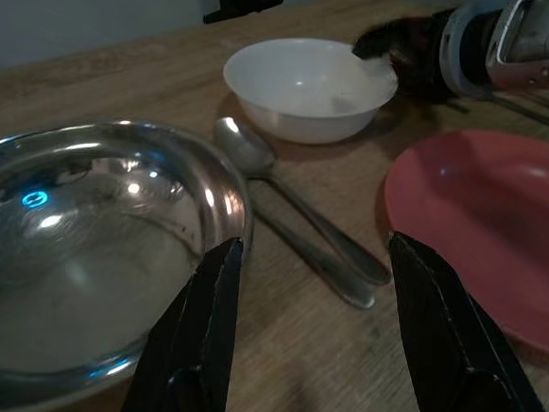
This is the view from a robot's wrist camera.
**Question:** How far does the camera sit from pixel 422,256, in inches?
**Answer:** 3.5 in

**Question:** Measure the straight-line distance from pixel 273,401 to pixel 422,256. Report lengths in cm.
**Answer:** 13.0 cm

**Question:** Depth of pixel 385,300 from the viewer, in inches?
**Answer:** 8.9 in

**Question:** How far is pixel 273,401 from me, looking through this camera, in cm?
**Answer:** 18.5 cm

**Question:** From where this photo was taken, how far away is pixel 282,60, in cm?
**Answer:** 39.5 cm

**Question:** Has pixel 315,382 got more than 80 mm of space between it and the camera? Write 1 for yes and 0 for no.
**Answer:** 1

